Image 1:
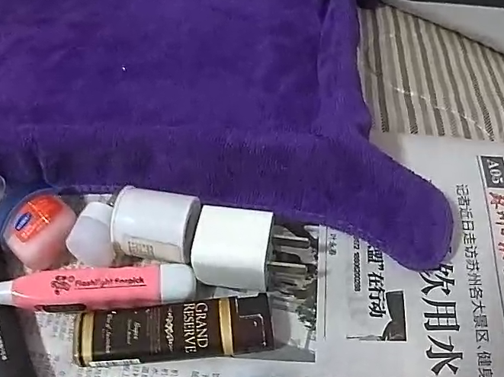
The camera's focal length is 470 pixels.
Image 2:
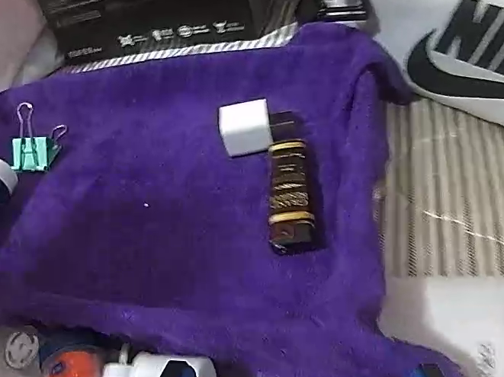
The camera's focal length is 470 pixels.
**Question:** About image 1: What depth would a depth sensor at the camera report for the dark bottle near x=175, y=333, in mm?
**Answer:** 170 mm

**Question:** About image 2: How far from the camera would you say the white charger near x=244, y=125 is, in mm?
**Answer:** 270 mm

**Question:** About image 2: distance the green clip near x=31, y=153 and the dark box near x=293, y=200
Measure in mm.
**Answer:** 222 mm

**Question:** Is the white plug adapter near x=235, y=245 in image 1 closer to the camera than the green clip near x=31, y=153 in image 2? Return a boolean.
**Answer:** true

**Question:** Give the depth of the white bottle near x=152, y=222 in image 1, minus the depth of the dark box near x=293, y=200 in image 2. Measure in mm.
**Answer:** -71 mm

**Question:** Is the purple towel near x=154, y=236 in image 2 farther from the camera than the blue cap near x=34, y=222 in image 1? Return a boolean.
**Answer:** true

